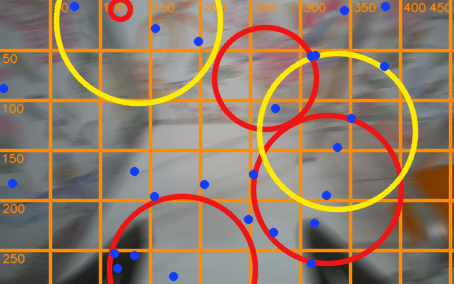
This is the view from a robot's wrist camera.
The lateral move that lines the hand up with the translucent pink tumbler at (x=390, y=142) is 276mm right.
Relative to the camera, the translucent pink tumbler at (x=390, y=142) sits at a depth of 262mm.
